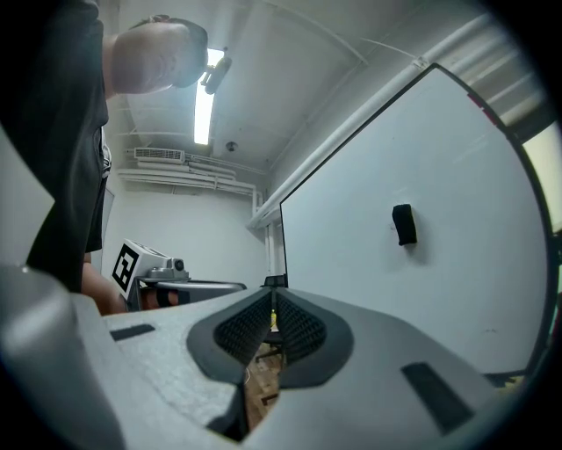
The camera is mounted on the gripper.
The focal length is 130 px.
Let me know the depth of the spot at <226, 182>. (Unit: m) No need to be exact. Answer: 2.5 m.
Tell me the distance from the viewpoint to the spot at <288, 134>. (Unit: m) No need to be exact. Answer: 2.1 m.
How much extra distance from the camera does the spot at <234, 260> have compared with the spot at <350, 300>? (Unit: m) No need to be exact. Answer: 2.0 m.
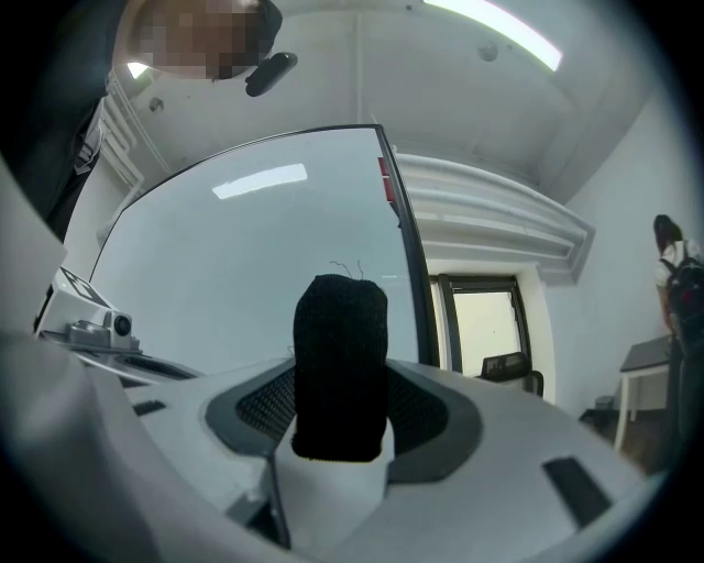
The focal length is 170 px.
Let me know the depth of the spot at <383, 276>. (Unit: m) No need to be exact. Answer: 0.2 m.
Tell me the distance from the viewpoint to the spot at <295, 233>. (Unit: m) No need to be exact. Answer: 0.2 m.
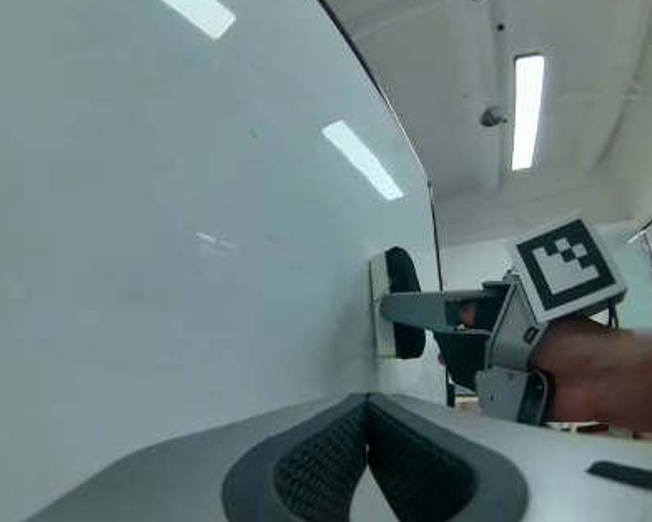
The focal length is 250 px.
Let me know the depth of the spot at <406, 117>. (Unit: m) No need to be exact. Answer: 2.4 m.
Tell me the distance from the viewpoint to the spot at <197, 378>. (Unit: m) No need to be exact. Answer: 0.1 m.
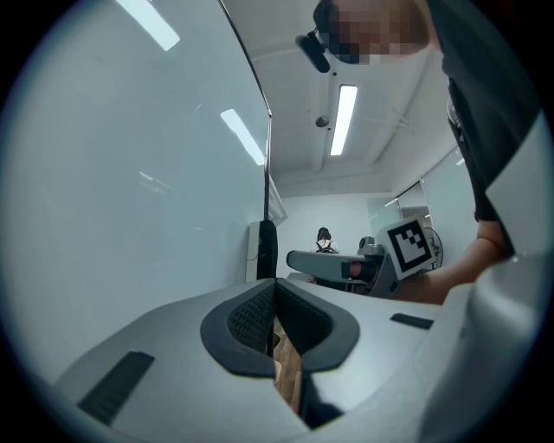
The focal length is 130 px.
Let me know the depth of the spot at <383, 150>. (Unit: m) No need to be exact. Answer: 2.6 m.
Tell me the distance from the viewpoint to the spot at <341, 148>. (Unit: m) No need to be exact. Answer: 2.0 m.
